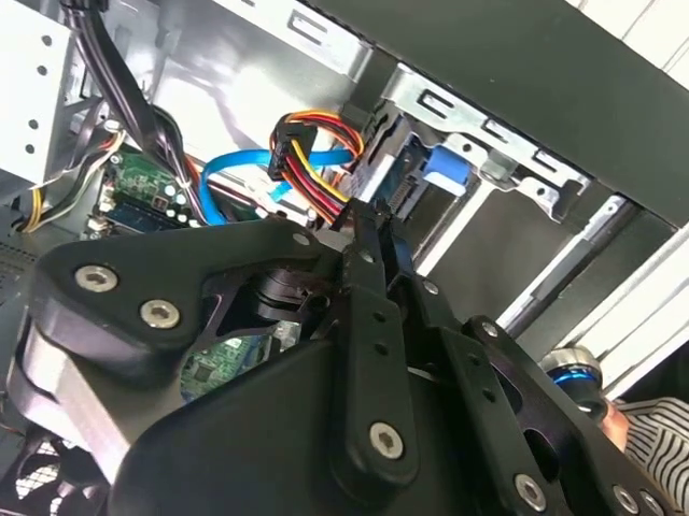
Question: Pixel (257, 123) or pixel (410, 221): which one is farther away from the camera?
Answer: Pixel (257, 123), by depth.

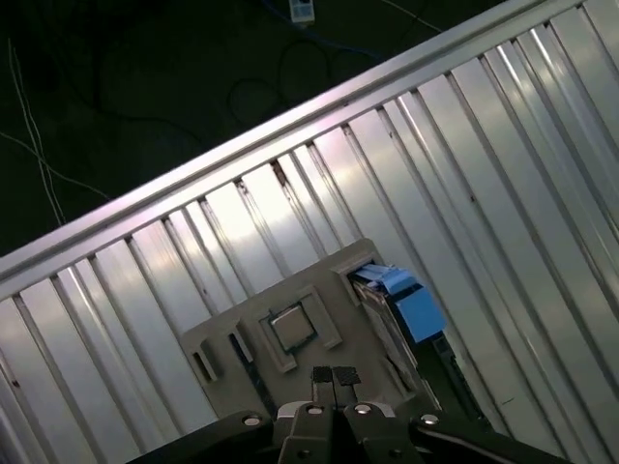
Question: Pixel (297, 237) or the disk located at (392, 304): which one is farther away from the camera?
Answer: Pixel (297, 237), by depth.

